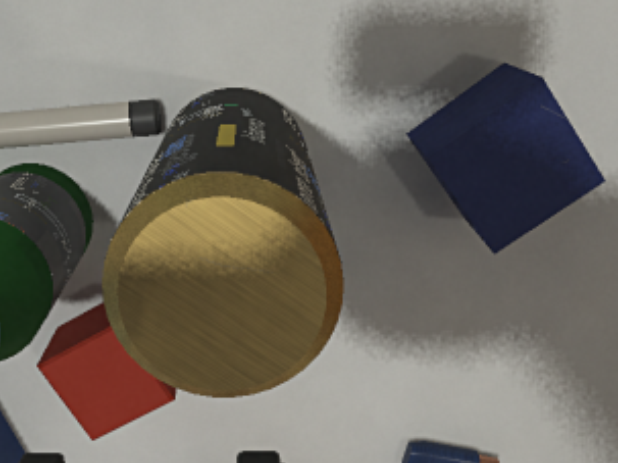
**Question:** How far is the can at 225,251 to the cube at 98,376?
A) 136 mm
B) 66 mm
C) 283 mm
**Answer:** A

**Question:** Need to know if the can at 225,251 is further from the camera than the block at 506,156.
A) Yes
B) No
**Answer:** B

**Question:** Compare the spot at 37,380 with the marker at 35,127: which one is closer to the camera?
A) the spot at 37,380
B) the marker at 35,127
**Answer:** B

